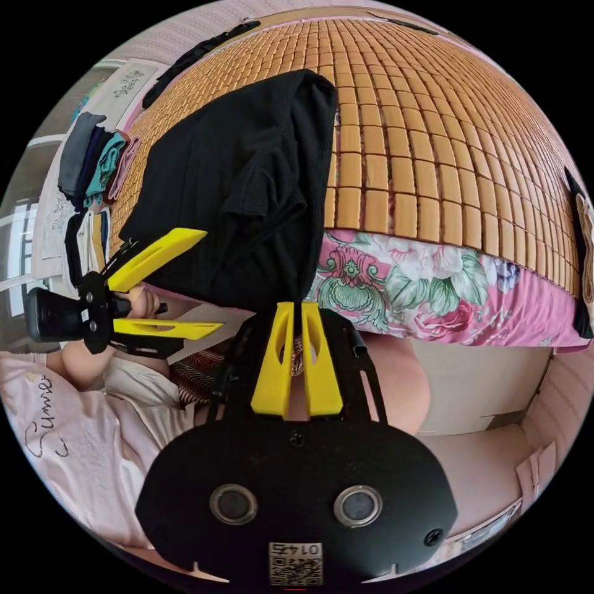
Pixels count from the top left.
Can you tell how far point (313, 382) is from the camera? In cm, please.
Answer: 6.7 cm.
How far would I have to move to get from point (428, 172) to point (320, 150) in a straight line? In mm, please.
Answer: 98 mm.
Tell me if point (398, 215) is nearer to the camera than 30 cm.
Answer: Yes.
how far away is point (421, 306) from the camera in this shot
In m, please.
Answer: 0.129 m.
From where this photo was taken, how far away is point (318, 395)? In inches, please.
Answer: 2.4 in.
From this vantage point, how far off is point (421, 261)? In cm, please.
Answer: 12.1 cm.
